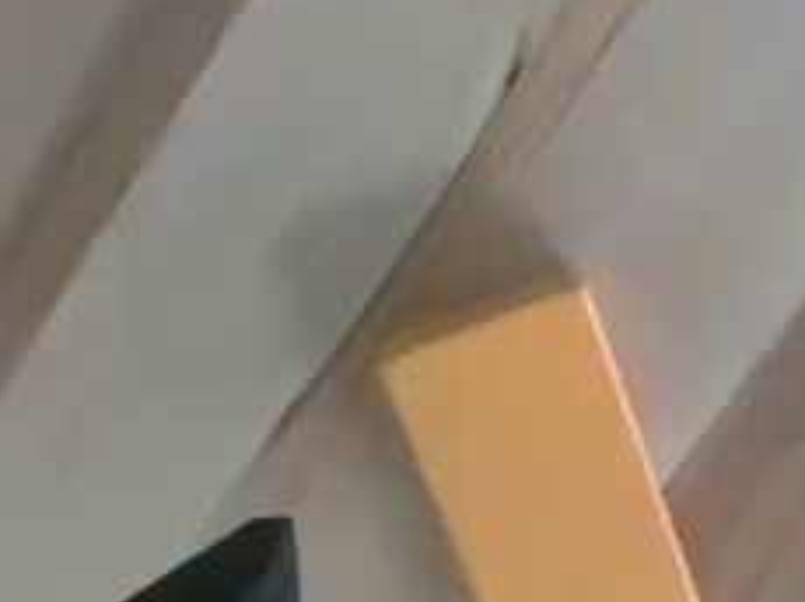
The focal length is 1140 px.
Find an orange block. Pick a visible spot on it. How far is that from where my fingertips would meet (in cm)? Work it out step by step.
Where the fingertips would meet: pixel (579, 560), depth ≈ 10.9 cm
Orange block: pixel (505, 393), depth ≈ 15.8 cm
Forward = object depth − fingertip depth = 15.8 − 10.9 = 4.9 cm
Right of the fingertips ≈ -0.6 cm
Down from the fingertips ≈ -1.5 cm
Distance = √(forward² + right² + down²) = √(4.9² + (-0.6)² + (-1.5)²) = 5.2 cm
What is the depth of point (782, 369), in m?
0.171
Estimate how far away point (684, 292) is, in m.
0.168
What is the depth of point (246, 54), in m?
0.157
